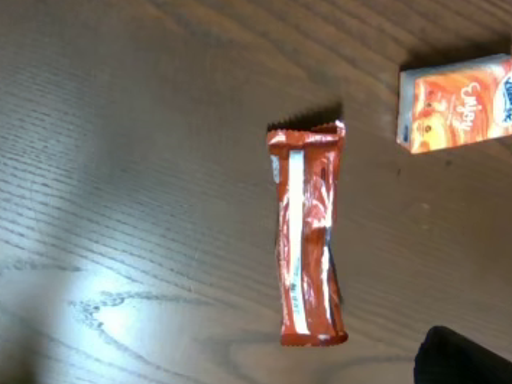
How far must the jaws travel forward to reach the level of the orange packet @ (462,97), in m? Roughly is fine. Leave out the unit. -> 0.22
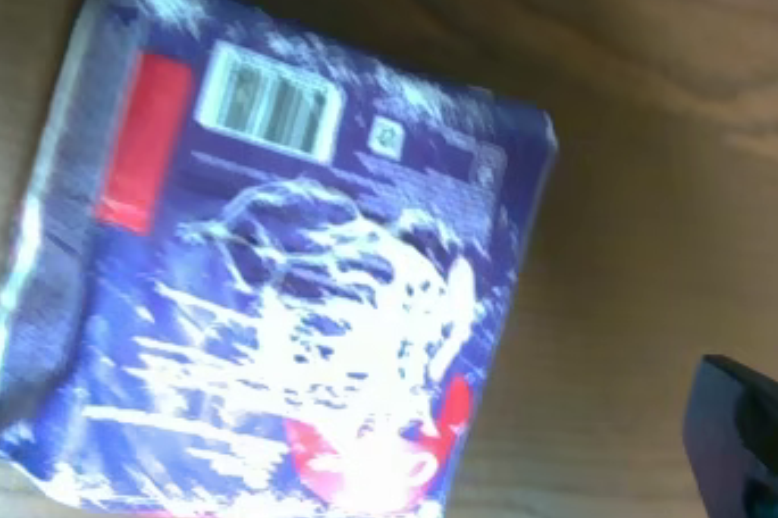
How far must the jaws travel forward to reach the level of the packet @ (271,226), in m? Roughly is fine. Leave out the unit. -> 0.08
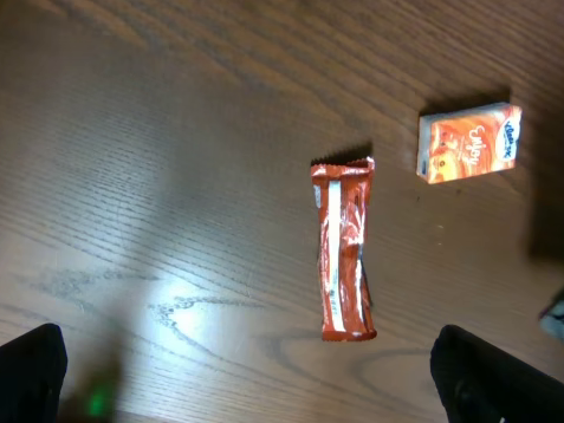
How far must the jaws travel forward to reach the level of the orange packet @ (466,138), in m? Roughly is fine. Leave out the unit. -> 0.22
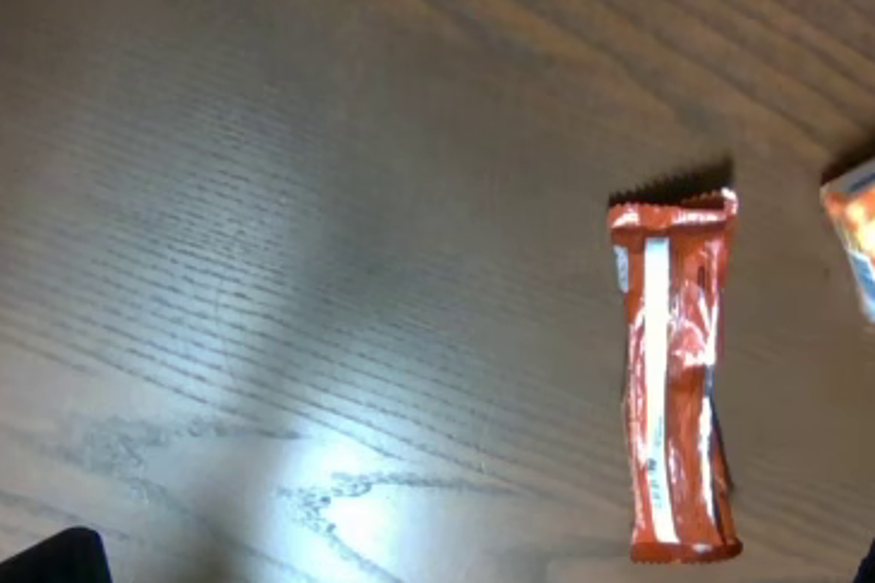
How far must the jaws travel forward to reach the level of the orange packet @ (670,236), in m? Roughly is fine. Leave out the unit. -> 0.22
